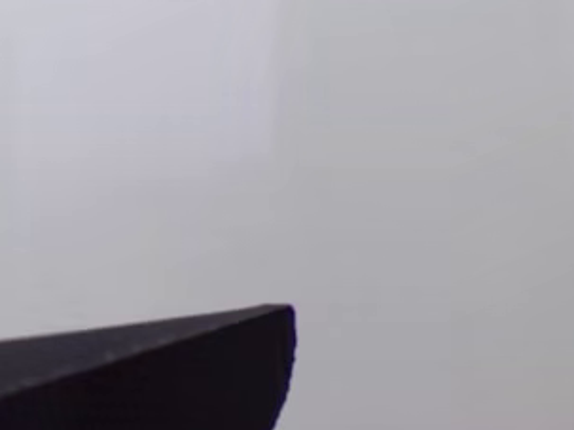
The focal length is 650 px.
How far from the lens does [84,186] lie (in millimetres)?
527

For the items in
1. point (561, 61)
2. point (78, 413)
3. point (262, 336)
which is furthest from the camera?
point (561, 61)

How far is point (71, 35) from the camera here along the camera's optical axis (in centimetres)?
52.0

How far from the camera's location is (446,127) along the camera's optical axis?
0.503 m

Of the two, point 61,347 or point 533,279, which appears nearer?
point 61,347

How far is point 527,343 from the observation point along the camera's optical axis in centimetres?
50.8

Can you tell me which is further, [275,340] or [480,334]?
[480,334]

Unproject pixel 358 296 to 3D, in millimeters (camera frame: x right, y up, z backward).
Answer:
(56, -65, -517)

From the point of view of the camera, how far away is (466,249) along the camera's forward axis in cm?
50.7

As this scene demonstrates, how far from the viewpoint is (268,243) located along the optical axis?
51.8 centimetres

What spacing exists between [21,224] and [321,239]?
0.262 metres

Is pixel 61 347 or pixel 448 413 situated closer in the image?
pixel 61 347

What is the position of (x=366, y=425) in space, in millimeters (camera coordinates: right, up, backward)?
(58, -175, -523)

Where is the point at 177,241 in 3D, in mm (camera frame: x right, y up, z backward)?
(-90, -22, -524)

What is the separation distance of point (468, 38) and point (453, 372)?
27.5 cm

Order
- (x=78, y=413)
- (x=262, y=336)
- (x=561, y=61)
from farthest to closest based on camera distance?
(x=561, y=61) → (x=262, y=336) → (x=78, y=413)

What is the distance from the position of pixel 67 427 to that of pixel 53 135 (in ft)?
1.652

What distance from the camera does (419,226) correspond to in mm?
508

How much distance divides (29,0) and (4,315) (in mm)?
265

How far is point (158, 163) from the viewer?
520mm

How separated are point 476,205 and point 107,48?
33.1cm

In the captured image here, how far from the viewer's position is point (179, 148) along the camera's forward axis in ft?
1.700
